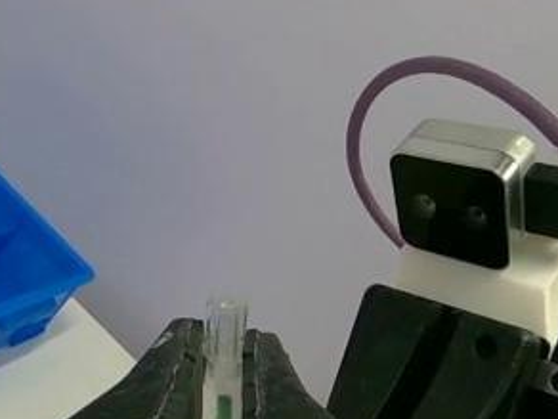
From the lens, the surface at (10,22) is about 84 cm away.
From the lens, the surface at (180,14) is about 79 cm away.
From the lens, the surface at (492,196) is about 23 cm away.
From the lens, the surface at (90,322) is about 79 cm away.
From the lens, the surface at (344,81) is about 76 cm away.
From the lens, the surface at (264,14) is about 77 cm away.
